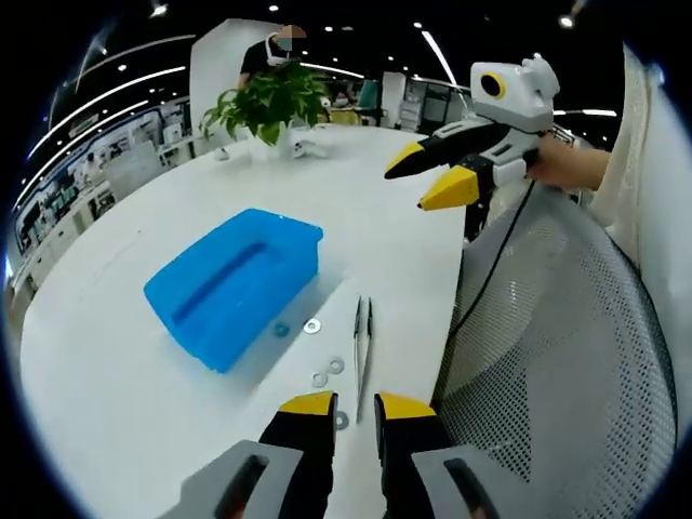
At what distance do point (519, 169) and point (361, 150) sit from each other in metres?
0.700

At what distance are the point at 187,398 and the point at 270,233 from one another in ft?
0.677

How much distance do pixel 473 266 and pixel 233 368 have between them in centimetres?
30.9

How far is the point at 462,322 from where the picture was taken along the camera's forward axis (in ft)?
0.789

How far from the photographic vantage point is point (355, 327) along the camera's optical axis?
0.678 feet

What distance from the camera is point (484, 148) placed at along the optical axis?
0.576 feet

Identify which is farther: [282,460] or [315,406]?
[315,406]

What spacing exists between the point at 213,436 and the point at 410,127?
6310 mm

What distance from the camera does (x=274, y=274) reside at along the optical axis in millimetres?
180

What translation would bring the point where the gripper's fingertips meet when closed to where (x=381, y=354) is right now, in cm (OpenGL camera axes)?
(1.5, -0.4, -7.4)

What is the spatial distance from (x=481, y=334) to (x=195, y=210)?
1.746 ft

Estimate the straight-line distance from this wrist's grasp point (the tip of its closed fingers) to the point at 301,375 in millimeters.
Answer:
76

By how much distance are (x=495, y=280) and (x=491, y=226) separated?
0.107m

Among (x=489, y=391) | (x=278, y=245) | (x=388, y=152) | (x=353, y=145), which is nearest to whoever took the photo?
(x=489, y=391)

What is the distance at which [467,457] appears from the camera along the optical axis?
0.048 m

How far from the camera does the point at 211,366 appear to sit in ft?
0.476

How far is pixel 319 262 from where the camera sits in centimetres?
26.9

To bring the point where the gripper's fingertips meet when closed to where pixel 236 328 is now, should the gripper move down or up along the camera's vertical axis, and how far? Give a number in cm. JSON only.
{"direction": "up", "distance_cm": 2.3}

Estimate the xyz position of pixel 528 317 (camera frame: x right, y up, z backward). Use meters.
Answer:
(0.160, -0.033, -0.172)

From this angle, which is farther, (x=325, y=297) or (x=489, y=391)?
(x=325, y=297)

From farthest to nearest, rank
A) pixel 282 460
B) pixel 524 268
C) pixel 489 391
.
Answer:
pixel 524 268 → pixel 489 391 → pixel 282 460

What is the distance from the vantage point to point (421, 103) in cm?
422.0

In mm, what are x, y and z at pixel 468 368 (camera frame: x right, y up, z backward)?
(106, -83, -192)

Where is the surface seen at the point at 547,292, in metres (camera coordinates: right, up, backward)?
(0.180, -0.010, -0.164)

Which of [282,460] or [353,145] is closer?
[282,460]

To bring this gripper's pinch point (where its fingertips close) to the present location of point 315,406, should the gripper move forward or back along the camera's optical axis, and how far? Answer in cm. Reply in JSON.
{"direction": "back", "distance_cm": 2.6}

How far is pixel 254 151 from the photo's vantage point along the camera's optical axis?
0.598m
